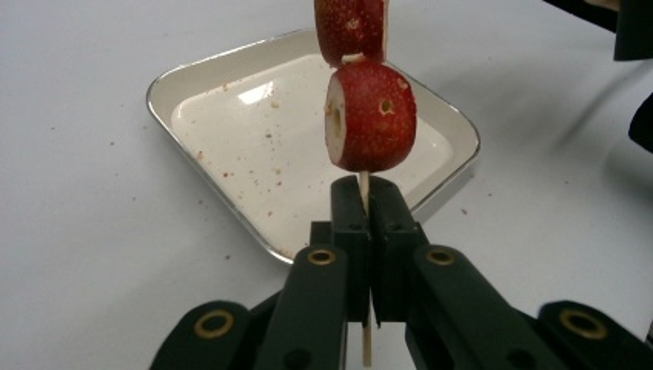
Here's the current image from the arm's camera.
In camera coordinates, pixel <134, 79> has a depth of 208 mm.
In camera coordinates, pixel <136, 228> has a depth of 149 mm.
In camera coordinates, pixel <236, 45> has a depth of 248 mm.
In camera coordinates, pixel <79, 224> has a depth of 146 mm.
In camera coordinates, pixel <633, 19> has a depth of 167 mm.
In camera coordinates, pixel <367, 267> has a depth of 80 mm.
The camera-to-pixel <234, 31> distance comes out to 259 mm.
